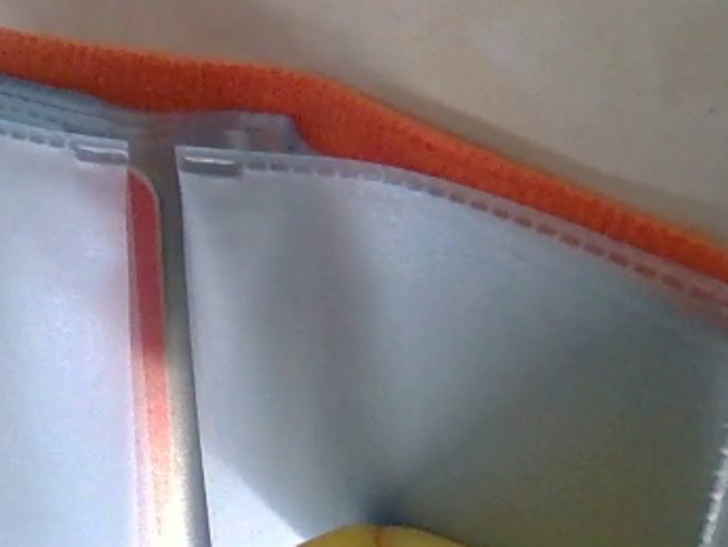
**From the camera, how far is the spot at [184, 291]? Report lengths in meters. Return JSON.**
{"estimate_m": 0.087}

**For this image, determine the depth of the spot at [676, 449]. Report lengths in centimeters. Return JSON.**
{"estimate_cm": 6.3}

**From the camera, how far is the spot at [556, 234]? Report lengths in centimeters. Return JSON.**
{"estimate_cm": 6.4}

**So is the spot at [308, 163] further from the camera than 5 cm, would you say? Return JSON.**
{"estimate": true}

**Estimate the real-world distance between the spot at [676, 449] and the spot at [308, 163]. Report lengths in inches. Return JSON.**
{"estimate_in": 1.5}

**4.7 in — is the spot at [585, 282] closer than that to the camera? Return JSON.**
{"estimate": true}

